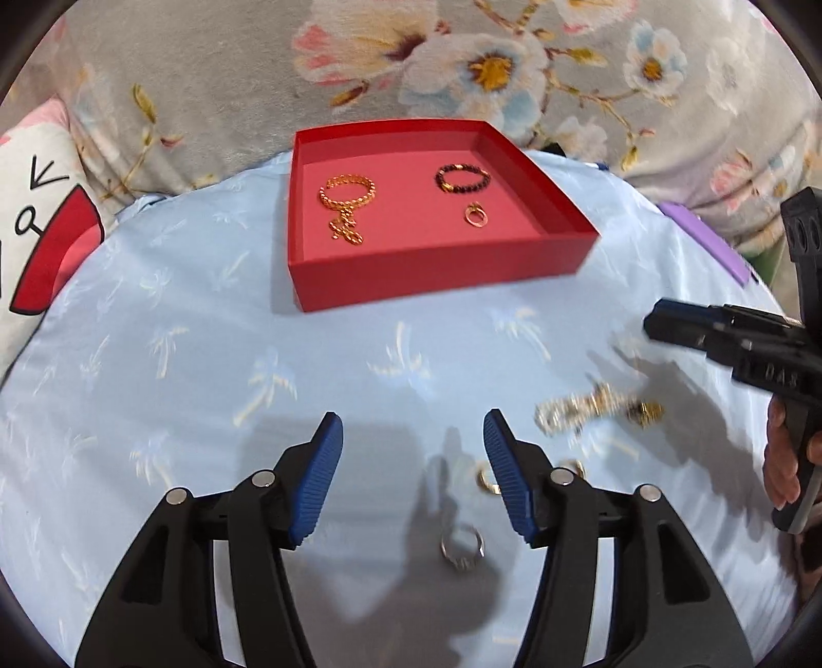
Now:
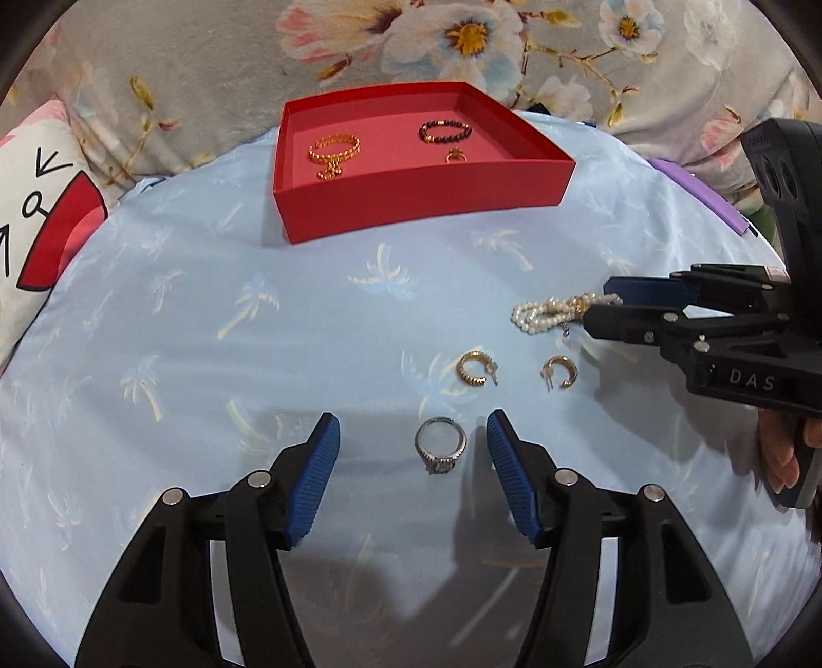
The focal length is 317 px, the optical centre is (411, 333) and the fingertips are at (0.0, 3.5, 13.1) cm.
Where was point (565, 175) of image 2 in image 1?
[587, 246]
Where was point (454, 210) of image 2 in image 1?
[473, 282]
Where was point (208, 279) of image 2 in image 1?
[216, 345]
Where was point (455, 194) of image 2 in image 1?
[475, 267]
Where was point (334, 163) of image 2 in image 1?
[348, 211]
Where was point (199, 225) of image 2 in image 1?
[201, 272]
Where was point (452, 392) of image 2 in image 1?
[473, 499]
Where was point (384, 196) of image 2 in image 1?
[406, 271]
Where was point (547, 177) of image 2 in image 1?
[570, 250]
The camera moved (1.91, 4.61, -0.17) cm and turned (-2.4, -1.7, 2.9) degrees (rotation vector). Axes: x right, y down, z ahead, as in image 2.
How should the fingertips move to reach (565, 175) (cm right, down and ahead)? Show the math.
In image 1: (587, 246)
Lens distortion: too large to triangulate
Depth by eye ≈ 22.4 cm
Right of the camera ≈ 13.2 cm
Down from the camera ≈ -13.6 cm
Offset = (right, down, depth) − fingertips = (13.2, -13.6, 22.4) − (0.0, 3.5, 13.1) = (13.2, -17.1, 9.3) cm
Between the fingers? no
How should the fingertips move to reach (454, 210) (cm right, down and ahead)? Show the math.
In image 1: (473, 282)
Lens distortion: too large to triangulate
Depth by eye ≈ 23.2 cm
Right of the camera ≈ 3.3 cm
Down from the camera ≈ -9.6 cm
Offset = (right, down, depth) − fingertips = (3.3, -9.6, 23.2) − (0.0, 3.5, 13.1) = (3.3, -13.1, 10.1) cm
Between the fingers? no
